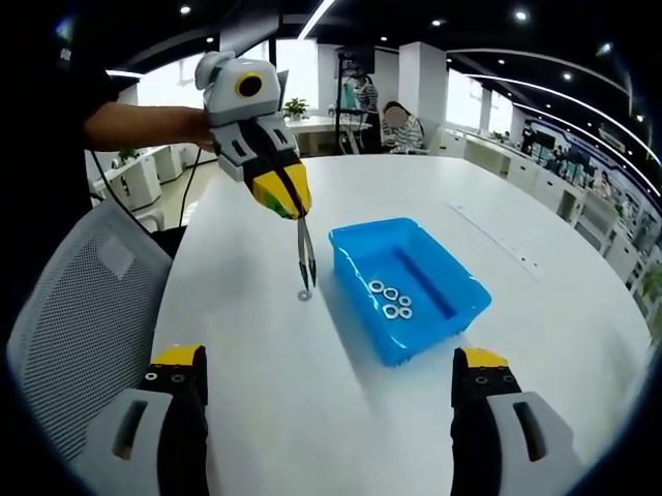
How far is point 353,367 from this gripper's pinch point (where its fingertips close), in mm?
72

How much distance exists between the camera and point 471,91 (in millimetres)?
3322

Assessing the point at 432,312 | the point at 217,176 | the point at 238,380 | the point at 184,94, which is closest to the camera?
the point at 238,380

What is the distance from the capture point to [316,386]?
16.5cm

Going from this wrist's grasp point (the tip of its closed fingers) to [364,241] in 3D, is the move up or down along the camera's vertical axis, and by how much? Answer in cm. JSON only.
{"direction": "up", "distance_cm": 7.7}

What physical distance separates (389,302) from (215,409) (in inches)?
8.42

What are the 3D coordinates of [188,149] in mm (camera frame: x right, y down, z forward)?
(-2809, -2025, 3249)

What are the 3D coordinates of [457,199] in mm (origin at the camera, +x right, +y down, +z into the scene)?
(322, -136, 486)

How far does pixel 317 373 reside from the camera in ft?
0.577

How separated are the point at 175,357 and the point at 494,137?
19.704 feet

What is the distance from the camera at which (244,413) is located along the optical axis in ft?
0.453

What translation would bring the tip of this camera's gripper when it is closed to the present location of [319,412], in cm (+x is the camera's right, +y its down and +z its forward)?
(-1.5, 7.1, 2.0)

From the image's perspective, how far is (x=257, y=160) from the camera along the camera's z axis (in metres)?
0.175

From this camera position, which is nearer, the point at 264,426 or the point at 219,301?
the point at 264,426

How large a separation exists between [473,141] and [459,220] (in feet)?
9.184

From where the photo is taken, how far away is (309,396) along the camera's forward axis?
0.158m

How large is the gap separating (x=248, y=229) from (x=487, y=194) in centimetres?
67.5

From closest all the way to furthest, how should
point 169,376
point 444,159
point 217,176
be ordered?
point 169,376, point 217,176, point 444,159

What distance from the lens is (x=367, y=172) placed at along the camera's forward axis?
616 millimetres

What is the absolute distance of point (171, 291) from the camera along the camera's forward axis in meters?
0.241

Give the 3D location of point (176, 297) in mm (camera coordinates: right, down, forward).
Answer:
(-210, 60, 236)

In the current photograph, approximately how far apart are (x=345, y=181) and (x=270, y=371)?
0.484m

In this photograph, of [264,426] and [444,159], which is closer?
[264,426]

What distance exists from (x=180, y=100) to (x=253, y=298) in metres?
4.422

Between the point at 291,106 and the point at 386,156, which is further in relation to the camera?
the point at 291,106

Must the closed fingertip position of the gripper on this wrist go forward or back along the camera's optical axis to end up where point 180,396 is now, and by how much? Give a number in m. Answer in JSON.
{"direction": "back", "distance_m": 0.072}

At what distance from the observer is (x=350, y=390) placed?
16.3 centimetres
